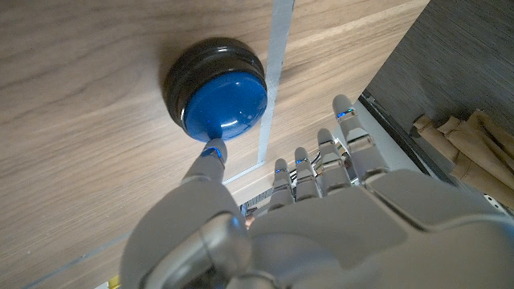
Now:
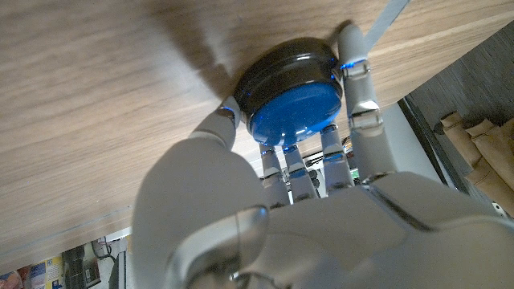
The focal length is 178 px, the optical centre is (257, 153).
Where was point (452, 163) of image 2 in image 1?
[435, 162]
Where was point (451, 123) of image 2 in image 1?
[423, 124]
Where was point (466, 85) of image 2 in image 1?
[426, 90]
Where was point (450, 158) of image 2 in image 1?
[432, 158]
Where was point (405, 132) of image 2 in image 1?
[386, 140]
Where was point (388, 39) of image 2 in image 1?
[301, 28]
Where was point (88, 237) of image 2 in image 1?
out of view
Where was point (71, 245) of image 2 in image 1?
out of view
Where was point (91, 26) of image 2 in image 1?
out of view
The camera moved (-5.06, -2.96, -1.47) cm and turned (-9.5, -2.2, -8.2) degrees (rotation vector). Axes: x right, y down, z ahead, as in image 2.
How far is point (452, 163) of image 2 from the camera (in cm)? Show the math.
Same point in image 1: (435, 162)
Lens distortion: small
With the camera's turn undone = (435, 162) rotated by (9.5, 2.2, 8.2) degrees = (447, 159)
Shift in x = 447 - 452 = -5 px, too small to triangulate
Depth: about 142.6 cm
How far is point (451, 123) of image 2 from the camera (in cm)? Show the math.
Same point in image 1: (423, 124)
Lens distortion: small
With the camera's turn undone = (423, 124) rotated by (9.5, 2.2, 8.2) degrees = (447, 118)
Shift in y = 118 - 123 = -5 px, too small to triangulate
Depth: about 122.8 cm
